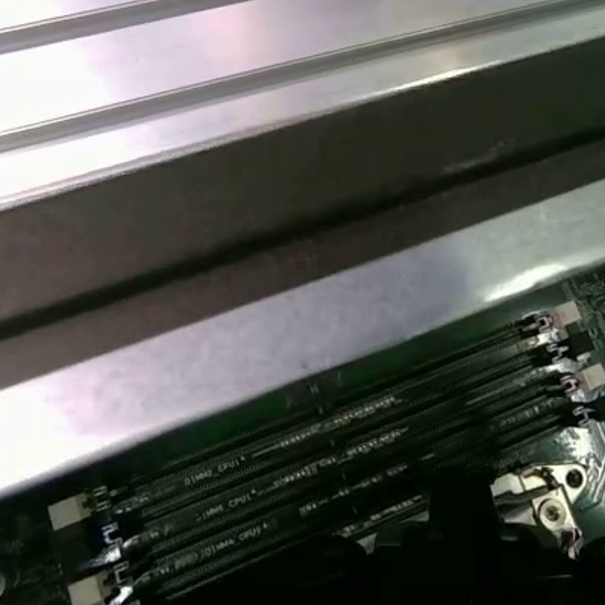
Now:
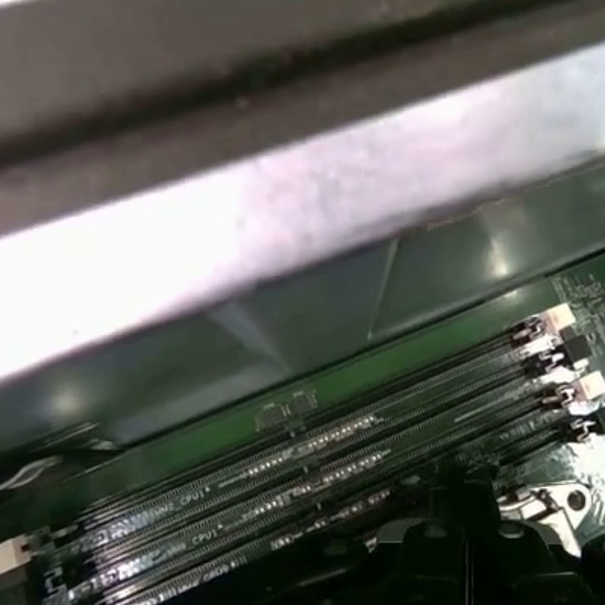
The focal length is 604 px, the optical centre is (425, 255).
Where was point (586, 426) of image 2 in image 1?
[586, 413]
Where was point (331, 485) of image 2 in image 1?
[354, 458]
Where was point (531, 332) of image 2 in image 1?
[540, 326]
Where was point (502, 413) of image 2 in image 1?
[510, 398]
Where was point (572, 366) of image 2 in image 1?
[575, 357]
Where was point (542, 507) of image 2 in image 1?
[542, 482]
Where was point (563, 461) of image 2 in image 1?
[563, 443]
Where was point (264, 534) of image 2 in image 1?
[293, 500]
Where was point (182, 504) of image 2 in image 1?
[220, 471]
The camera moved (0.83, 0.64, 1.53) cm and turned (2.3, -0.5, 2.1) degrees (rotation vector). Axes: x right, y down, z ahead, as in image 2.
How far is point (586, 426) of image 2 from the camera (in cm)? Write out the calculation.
Match in image 1: (586, 413)
Lens distortion: small
Without the rotation = (586, 413) rotated by (-2.3, 0.5, -2.1) degrees = (600, 433)
Shift in x = 600 - 586 = 14 px
Pixels from centre = 600 - 425 = 175 px
Depth = (focal length × move right - pixels from centre × move ahead) / shift = (604 × 0.83 - 175 × 1.53) / 14 = (501.32 - 267.75) / 14 = 233.57 / 14 = 16.7 cm
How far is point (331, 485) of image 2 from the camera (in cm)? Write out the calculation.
Match in image 1: (354, 458)
Lens distortion: small
Without the rotation = (354, 458) rotated by (-2.3, 0.5, -2.1) degrees = (366, 488)
Shift in x = 366 - 331 = 35 px
Pixels from centre = 366 - 425 = -59 px
Depth = (focal length × move right - pixels from centre × move ahead) / shift = (604 × 0.83 - (-59) × 1.53) / 35 = (501.32 - (-90.27)) / 35 = 591.59 / 35 = 16.9 cm
